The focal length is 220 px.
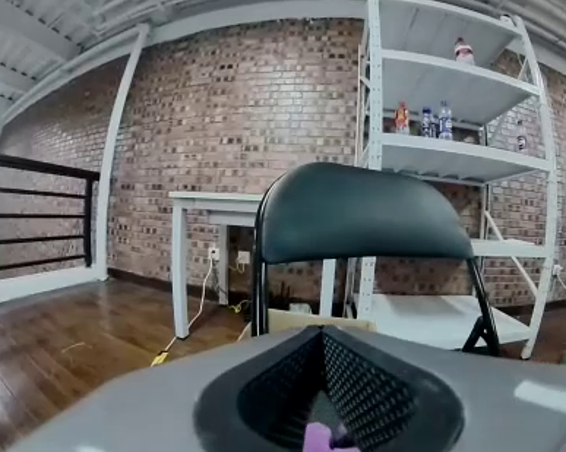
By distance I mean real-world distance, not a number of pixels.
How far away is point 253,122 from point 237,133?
0.150 meters

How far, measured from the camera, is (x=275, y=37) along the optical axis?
5.021ft

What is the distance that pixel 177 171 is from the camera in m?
1.735

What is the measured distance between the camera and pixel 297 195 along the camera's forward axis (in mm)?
347

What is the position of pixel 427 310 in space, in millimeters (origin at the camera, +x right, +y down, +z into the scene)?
(818, 500, 1060)

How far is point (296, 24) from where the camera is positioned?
1490 mm

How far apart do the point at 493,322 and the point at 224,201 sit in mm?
1014

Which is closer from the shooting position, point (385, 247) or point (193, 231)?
point (385, 247)

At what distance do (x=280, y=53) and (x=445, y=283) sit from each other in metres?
2.186

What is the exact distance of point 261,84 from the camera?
61.59 inches

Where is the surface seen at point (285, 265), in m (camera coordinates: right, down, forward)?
(0.018, 0.278, 1.542)

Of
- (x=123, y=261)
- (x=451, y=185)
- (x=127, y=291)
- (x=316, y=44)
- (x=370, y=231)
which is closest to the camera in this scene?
(x=370, y=231)

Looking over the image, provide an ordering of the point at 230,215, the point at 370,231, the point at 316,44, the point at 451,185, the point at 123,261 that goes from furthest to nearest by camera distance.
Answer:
the point at 123,261 > the point at 316,44 > the point at 451,185 > the point at 230,215 > the point at 370,231

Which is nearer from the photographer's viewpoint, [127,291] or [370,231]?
[370,231]

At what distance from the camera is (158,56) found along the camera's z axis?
1.793 meters

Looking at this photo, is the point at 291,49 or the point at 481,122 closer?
the point at 481,122

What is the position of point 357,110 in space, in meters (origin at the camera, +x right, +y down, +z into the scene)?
(0.510, -0.824, 1.392)

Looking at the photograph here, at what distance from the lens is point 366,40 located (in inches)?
44.72

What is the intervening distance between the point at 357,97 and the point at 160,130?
1.665 meters

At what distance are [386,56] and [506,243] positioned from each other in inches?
40.12

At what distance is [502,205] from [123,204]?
3.225 m

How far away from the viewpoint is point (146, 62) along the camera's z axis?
182.7 centimetres

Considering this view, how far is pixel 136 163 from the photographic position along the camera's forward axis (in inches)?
72.40
